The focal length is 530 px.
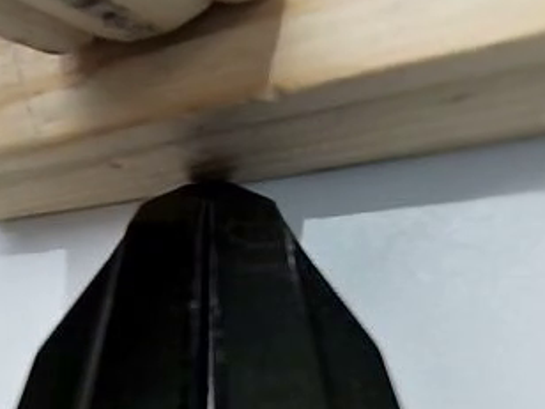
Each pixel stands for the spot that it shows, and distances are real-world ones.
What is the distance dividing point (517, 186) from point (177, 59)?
5.0cm

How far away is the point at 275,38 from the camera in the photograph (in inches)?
2.61

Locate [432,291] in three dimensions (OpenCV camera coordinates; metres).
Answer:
(0.022, 0.012, 0.080)

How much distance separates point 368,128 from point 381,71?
1.0cm

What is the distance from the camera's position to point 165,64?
0.074m

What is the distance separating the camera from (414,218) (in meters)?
0.083

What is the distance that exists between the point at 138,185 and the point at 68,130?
0.69 inches

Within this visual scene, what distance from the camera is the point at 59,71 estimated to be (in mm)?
81

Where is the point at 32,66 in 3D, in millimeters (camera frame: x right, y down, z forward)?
(-39, -23, 83)

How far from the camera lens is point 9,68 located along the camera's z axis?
8.4 centimetres

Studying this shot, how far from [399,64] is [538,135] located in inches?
1.17

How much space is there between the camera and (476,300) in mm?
78

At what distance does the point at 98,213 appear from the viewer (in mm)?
103

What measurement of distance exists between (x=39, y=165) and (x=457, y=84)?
6.3 cm

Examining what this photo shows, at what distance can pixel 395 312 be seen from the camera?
80 millimetres

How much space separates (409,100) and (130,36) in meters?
0.040

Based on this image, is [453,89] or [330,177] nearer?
[453,89]

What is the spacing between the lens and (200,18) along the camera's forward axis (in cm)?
7.3

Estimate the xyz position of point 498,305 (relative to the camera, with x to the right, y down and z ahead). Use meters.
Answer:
(0.029, 0.013, 0.077)
